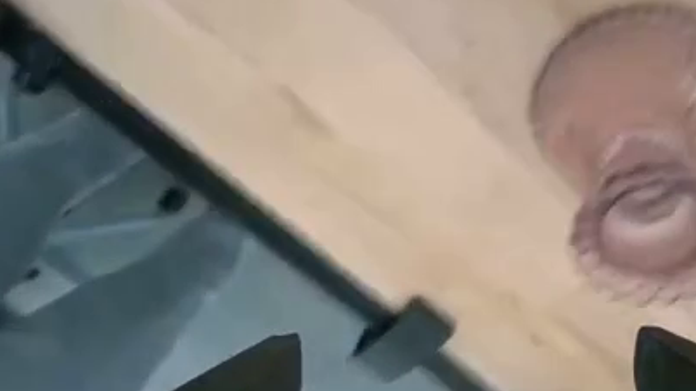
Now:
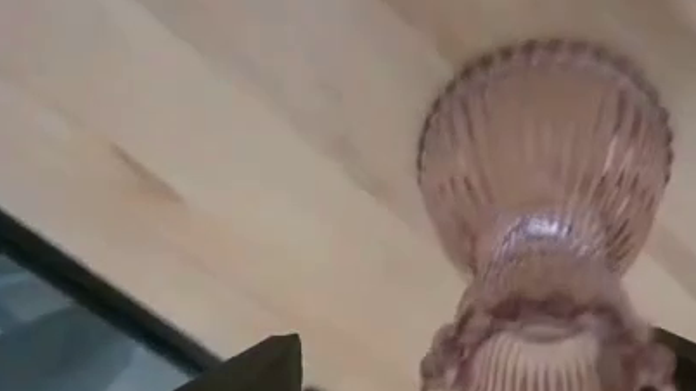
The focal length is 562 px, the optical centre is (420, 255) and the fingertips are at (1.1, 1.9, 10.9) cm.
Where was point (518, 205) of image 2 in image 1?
[618, 128]
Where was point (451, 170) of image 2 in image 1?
[567, 105]
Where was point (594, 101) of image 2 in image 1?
[683, 49]
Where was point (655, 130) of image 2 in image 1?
out of view
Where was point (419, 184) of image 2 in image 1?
[533, 120]
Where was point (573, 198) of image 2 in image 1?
[665, 123]
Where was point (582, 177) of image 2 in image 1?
[672, 107]
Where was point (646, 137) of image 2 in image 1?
out of view
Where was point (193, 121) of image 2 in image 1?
[352, 68]
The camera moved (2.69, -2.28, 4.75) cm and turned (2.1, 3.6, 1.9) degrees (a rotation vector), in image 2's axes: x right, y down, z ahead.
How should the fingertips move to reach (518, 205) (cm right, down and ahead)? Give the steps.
Match in image 1: (618, 128)
Lens distortion: small
With the camera's turn undone = (618, 128) rotated by (-2.1, -3.6, -1.9) degrees = (574, 146)
Shift in y = 146 − 205 = -59 px
Pixels from centre = 146 − 255 = -109 px
Depth = (focal length × move down − pixels from centre × move ahead) ÷ shift = (562 × (-2.28) − (-109) × 4.75) ÷ (-59) = (-1281.36 − (-517.75)) ÷ (-59) = -763.61 ÷ (-59) = 12.9 cm
Right of the camera = (x − centre x) × depth ÷ focal length = (518 − 420) × 12.9 ÷ 562 = 2.2 cm
Down from the camera = (y − centre y) × depth ÷ focal length = (205 − 255) × 12.9 ÷ 562 = -1.1 cm
From the fingertips = (right, down, depth) − fingertips = (2.2, -1.1, 12.9) − (1.1, 1.9, 10.9) = (1.1, -3.0, 2.0) cm
Between the fingers? no
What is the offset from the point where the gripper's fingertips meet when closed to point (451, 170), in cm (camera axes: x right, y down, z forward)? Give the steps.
Match in image 1: (567, 105)
Lens distortion: small
With the camera's turn undone = (567, 105) rotated by (-2.1, -3.6, -1.9) degrees = (524, 125)
Shift in x = 524 − 451 = 73 px
Pixels from centre = 524 − 420 = 104 px
Depth = (focal length × move right − pixels from centre × move ahead) ÷ shift = (562 × 2.69 − 104 × 4.75) ÷ 73 = (1511.78 − 494) ÷ 73 = 1017.78 ÷ 73 = 13.9 cm
Right of the camera = (x − centre x) × depth ÷ focal length = (451 − 420) × 13.9 ÷ 562 = 0.8 cm
Down from the camera = (y − centre y) × depth ÷ focal length = (170 − 255) × 13.9 ÷ 562 = -2.1 cm
From the fingertips = (right, down, depth) − fingertips = (0.8, -2.1, 13.9) − (1.1, 1.9, 10.9) = (-0.3, -4.0, 3.0) cm
Between the fingers? no
